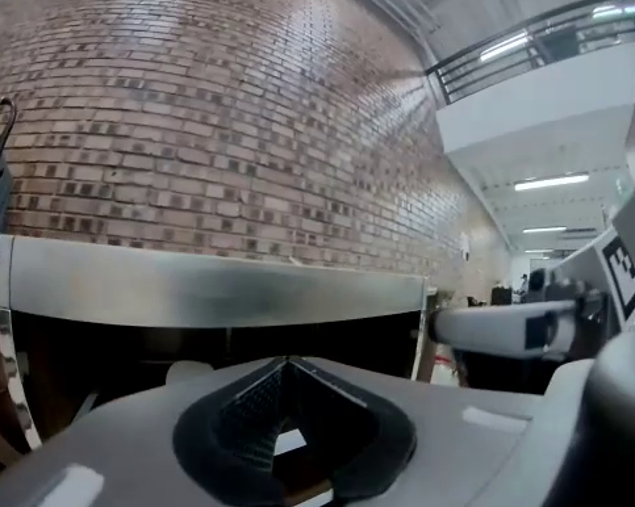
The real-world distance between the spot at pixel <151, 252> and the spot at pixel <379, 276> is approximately 36 centimetres.
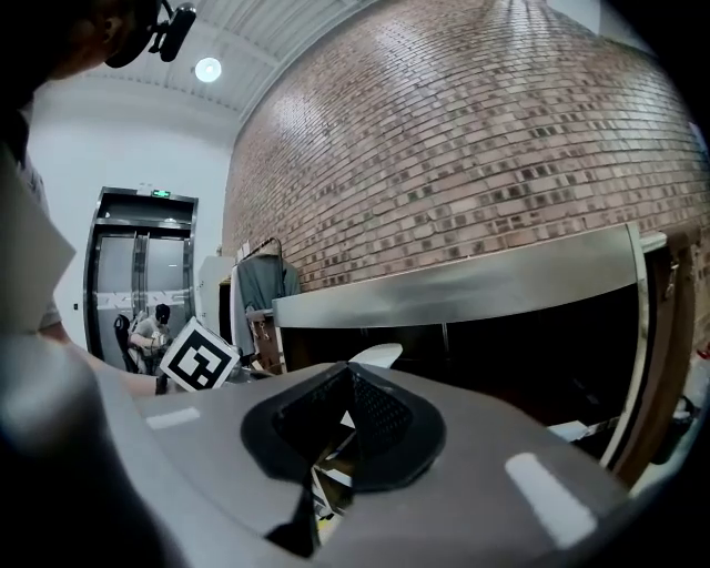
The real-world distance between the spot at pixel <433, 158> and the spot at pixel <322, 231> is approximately 77 centimetres.
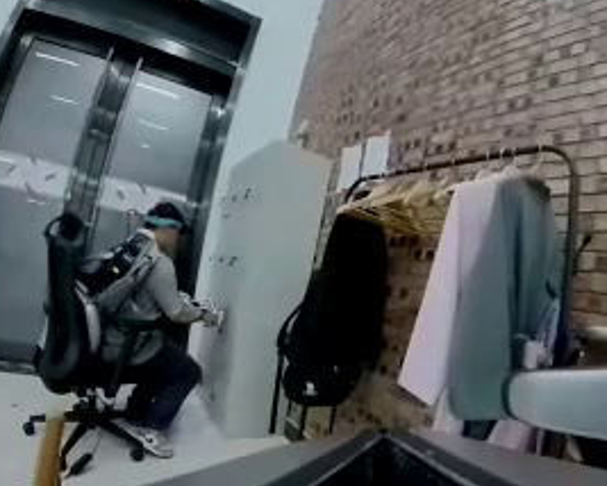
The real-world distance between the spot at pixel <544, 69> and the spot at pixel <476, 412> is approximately 126 centimetres.
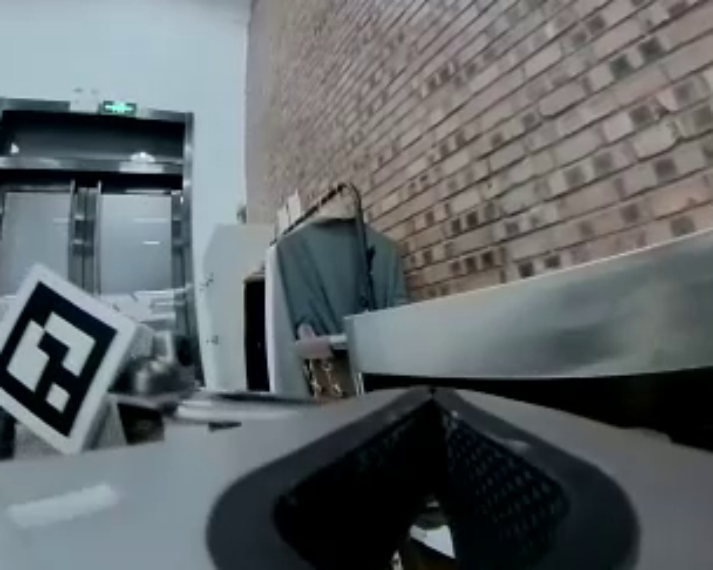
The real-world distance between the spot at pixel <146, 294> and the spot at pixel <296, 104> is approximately 226 centimetres.
